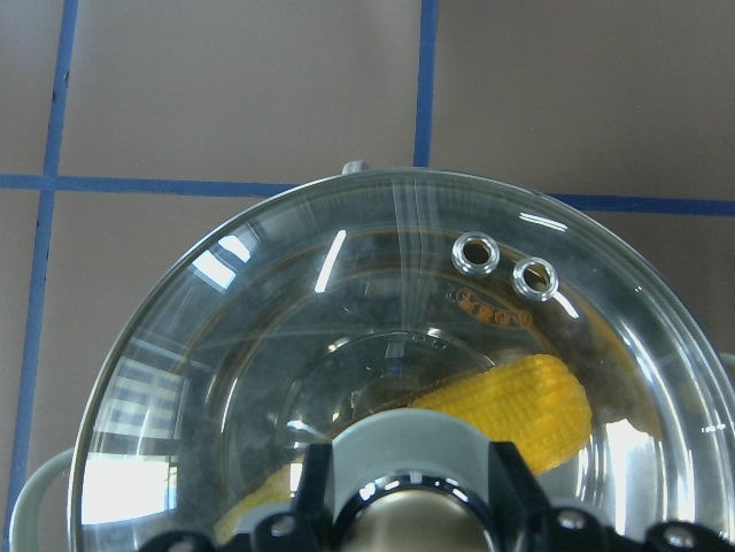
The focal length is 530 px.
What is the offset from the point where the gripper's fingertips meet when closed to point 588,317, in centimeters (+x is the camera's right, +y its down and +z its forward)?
(7.6, -4.2, 5.6)

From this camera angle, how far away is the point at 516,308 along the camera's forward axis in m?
0.247

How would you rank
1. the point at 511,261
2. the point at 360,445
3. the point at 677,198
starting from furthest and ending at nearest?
the point at 677,198 > the point at 511,261 > the point at 360,445

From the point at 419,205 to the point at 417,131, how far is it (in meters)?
0.140

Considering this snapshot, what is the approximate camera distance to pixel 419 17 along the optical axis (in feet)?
1.155

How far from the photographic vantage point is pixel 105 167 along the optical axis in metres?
0.347

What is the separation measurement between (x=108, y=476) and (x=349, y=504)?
0.113 metres

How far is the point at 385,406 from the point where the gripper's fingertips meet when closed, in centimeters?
11.9

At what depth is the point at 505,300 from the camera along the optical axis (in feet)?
0.808

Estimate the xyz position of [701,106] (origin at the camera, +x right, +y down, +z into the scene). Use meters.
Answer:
(0.210, -0.107, 0.340)

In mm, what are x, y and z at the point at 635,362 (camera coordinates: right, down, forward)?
(100, 35, 203)

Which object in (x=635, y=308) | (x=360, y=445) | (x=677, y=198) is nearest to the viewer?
(x=360, y=445)

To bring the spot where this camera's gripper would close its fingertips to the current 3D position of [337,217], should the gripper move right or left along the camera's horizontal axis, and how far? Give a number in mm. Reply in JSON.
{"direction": "left", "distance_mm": 27}

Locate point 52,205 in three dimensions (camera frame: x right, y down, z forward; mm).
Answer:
(-211, -44, 346)

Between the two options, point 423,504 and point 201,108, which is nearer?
point 423,504

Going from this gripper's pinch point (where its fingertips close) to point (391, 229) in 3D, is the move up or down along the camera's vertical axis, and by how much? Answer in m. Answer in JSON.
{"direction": "up", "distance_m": 0.079}

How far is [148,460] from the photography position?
209 mm

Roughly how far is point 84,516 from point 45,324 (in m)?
0.189

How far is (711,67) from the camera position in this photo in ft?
1.123

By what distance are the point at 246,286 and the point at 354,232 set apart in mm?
52

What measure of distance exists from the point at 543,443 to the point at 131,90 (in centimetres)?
33.0

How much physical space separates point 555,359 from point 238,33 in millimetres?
287

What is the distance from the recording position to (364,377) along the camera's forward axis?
288 millimetres

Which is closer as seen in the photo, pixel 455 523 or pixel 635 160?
pixel 455 523

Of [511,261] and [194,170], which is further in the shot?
[194,170]

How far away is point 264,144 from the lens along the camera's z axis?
1.134 feet

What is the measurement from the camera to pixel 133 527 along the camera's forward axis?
0.201 m
